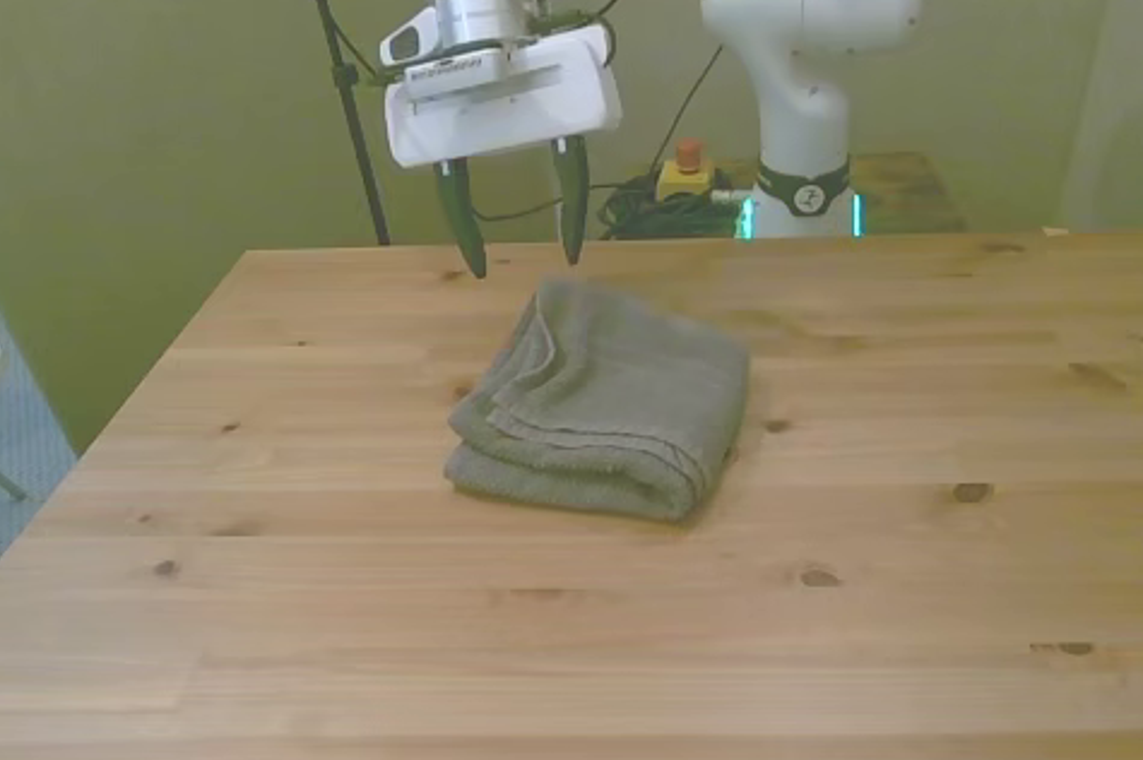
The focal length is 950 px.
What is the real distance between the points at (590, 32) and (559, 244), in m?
0.166
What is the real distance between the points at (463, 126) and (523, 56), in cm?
7.7
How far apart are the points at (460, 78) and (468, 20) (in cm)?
5.2
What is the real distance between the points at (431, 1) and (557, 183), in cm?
17.0
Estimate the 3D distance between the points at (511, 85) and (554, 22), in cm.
5.9
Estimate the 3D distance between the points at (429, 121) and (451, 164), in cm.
3.9
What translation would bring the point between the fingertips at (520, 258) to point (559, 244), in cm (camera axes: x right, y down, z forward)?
3.5, -1.0, -2.6
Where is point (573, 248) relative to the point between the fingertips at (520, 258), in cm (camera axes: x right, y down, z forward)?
4.5, -0.7, -1.4
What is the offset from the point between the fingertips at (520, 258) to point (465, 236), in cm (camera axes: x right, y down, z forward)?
-4.6, -1.8, 0.2
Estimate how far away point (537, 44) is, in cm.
73.2
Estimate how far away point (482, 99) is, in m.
0.755
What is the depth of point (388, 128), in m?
0.784
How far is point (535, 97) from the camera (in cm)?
73.9
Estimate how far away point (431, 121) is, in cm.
77.3
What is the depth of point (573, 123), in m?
0.731
